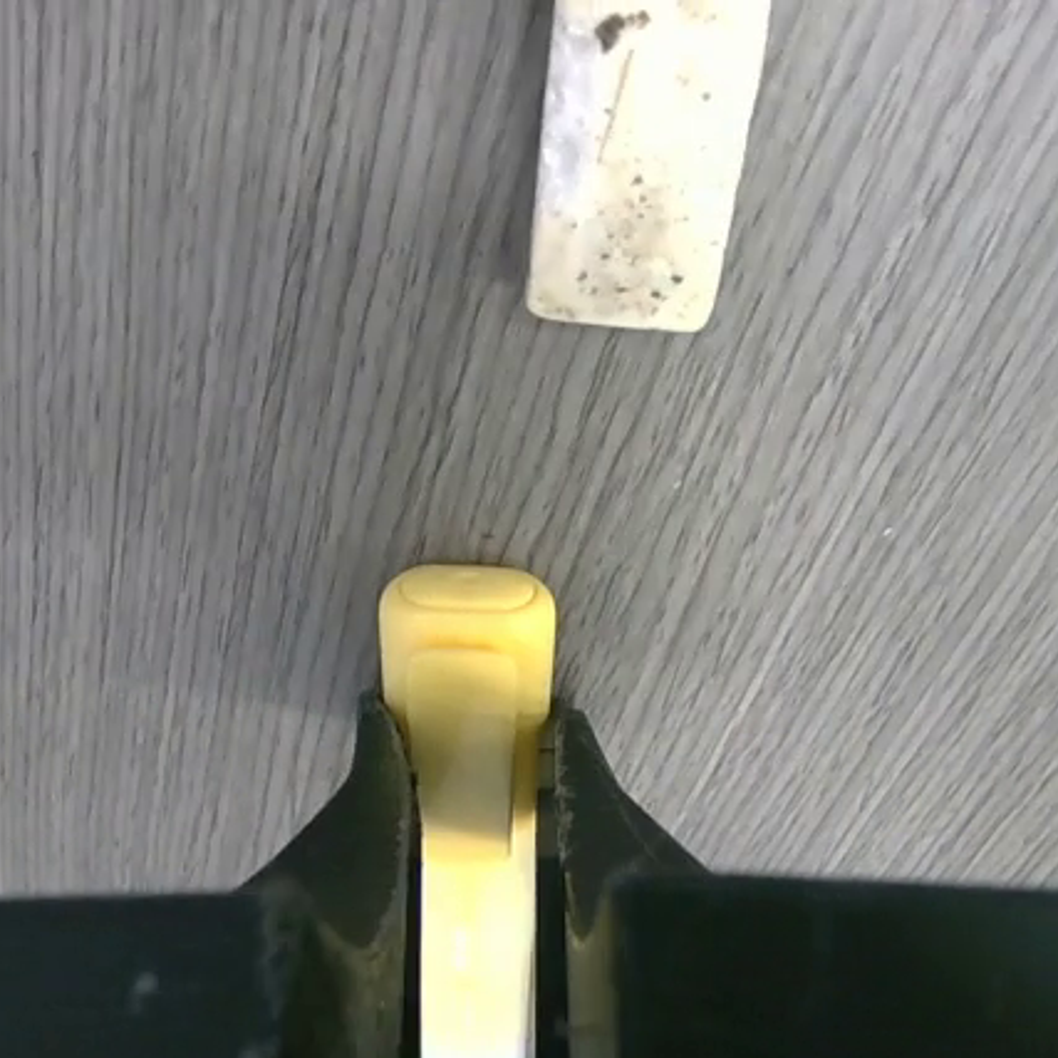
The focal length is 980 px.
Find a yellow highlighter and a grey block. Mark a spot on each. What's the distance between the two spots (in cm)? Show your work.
Yellow highlighter: at (467, 633), depth ~ 12.5 cm
Grey block: at (647, 154), depth ~ 9.6 cm
Difference in the image plane ~ 5.2 cm
Depth difference = 12.5 - 9.6 = 2.9 cm
Total distance = sqrt(difference in the image plane**2 + depth difference**2) = sqrt(5.2**2 + 2.9**2) = 6.0 cm
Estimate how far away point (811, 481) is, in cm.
12.9
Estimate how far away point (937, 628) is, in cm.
14.2
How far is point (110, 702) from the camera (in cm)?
15.2
